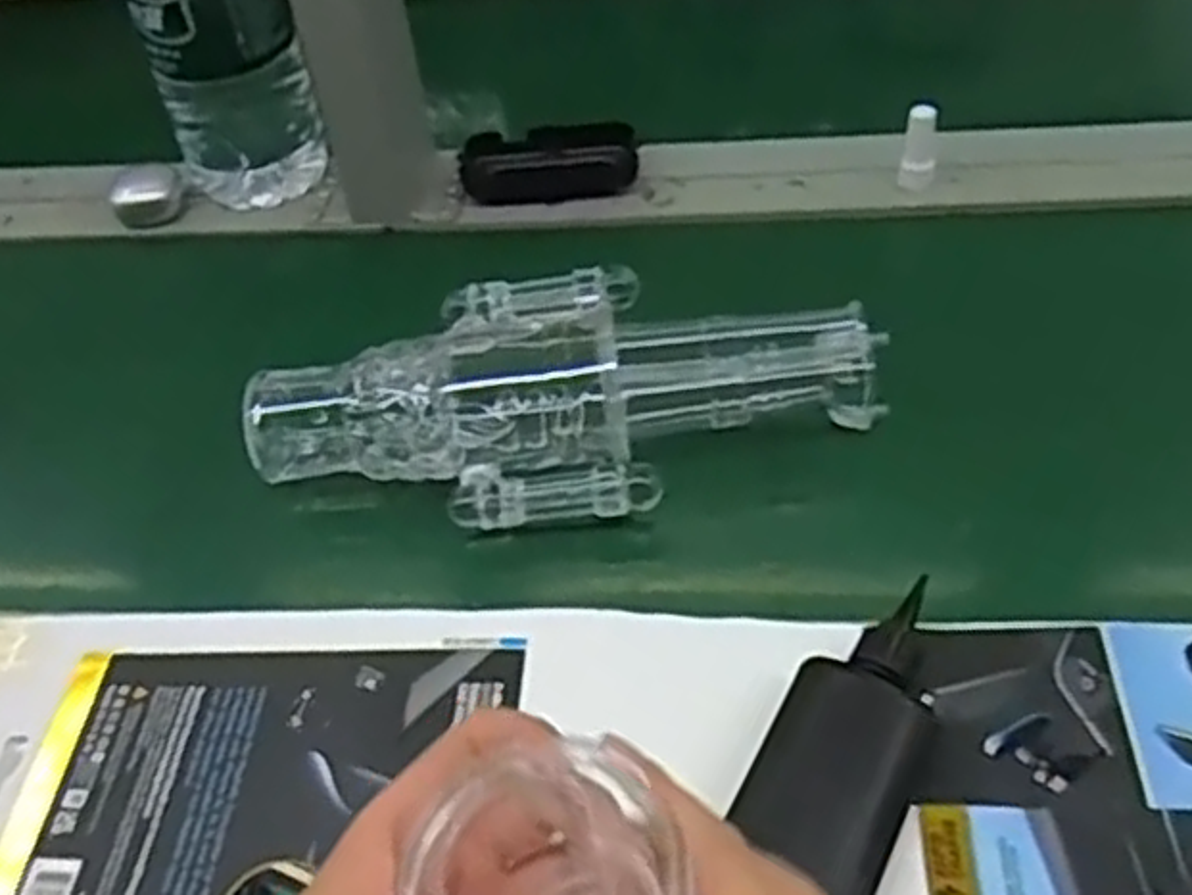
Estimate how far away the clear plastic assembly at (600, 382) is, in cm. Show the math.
Opposite edges: (244, 426), (885, 342)
Physical span ~ 31.0 cm
Span in the image = sqrt((885 - 244)**2 + (426 - 342)**2) = 646 px
Focal length ~ 1190 px
Depth = focal length * physical span / span in the image = 1190 * 31.0 / 646 = 57.1 cm
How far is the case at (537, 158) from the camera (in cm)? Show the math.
Opposite edges: (458, 171), (638, 157)
Physical span ~ 11.4 cm
Span in the image = sqrt((638 - 458)**2 + (171 - 157)**2) = 181 px
Depth = focal length * physical span / span in the image = 1190 * 11.4 / 181 = 75.0 cm
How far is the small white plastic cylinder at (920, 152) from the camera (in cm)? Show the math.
Opposite edges: (928, 103), (913, 191)
Physical span ~ 5.3 cm
Span in the image = sqrt((928 - 913)**2 + (191 - 103)**2) = 89 px
Depth = focal length * physical span / span in the image = 1190 * 5.3 / 89 = 70.9 cm
